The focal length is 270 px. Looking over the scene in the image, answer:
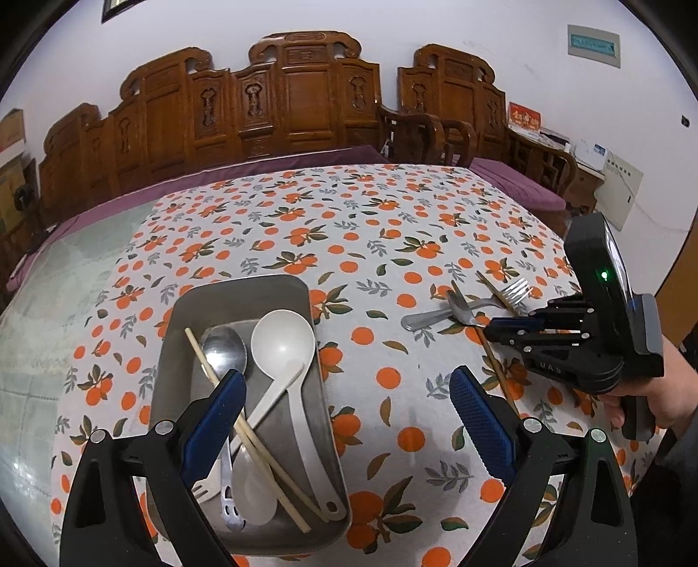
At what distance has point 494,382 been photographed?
211mm

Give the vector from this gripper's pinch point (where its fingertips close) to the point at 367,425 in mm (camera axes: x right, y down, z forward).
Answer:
(15, 64, 58)

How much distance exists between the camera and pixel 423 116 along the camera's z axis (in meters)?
0.689

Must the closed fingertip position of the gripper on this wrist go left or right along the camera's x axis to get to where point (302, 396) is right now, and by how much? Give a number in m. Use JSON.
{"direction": "left", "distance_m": 0.036}

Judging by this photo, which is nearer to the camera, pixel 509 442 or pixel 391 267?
pixel 509 442

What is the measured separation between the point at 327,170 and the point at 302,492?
610mm

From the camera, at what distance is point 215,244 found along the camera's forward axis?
1.178 feet

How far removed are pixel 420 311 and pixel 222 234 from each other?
1.023 feet

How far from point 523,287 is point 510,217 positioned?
231 millimetres

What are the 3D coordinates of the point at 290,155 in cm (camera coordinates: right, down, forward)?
(-25.4, -62.4, 104.9)

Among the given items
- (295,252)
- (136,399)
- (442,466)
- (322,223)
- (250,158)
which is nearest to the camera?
(442,466)

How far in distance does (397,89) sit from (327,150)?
51.3 cm

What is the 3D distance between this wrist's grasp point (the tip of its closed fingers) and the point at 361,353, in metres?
0.108

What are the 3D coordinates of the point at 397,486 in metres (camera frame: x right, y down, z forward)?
(0.035, 0.134, 0.154)

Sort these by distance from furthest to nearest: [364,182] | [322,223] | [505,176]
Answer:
[505,176] > [364,182] > [322,223]

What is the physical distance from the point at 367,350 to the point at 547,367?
156 mm

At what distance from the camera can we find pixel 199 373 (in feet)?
0.687

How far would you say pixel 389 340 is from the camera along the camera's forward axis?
246mm

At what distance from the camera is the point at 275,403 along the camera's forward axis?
0.195 metres

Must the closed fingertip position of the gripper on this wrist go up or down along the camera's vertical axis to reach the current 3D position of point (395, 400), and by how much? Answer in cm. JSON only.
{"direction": "down", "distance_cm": 4.9}

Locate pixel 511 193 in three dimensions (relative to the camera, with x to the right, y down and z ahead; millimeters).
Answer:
(612, -388, 821)

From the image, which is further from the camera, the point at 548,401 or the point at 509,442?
the point at 548,401

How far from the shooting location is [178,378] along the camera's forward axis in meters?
0.181

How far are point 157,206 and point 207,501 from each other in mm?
609

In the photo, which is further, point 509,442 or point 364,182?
point 364,182

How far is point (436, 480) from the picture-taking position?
0.154 metres

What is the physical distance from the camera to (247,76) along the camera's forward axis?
0.848 metres
